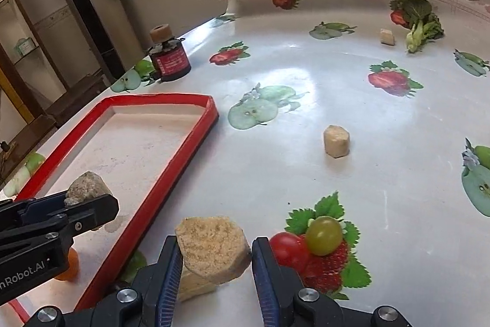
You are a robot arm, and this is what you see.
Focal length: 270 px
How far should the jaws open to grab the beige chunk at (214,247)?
Maybe 0.027 meters.

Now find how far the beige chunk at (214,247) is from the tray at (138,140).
The distance is about 0.252 meters.

